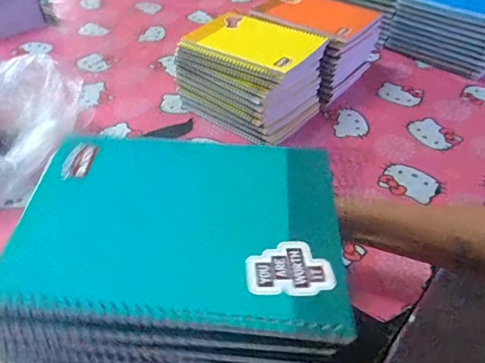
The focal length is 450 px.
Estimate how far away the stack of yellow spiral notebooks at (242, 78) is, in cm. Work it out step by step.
Opposite edges: (176, 78), (320, 78)
Physical size ~ 24.8 cm
Size in pixels = 320 - 176 = 144 px
Distance = focal length * physical size / size in pixels = 450 * 24.8 / 144 = 77.5 cm
